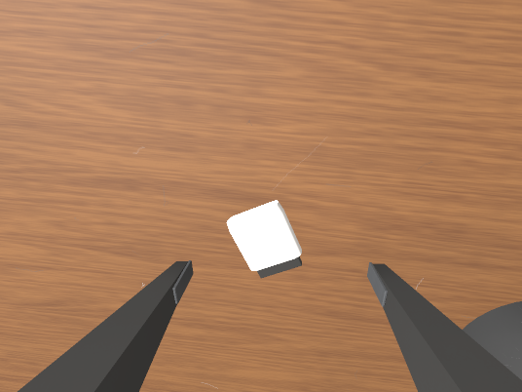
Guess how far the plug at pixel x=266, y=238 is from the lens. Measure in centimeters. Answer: 14.5 centimeters or so.
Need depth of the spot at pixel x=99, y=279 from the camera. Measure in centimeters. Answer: Approximately 18.4 centimeters.
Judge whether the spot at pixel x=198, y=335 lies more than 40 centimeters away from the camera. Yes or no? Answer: no
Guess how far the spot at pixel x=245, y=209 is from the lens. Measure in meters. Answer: It's about 0.151 meters away.
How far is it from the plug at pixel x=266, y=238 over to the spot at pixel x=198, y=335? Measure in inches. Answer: It's about 4.3 inches.
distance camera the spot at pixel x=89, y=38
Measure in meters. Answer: 0.129 meters or so.
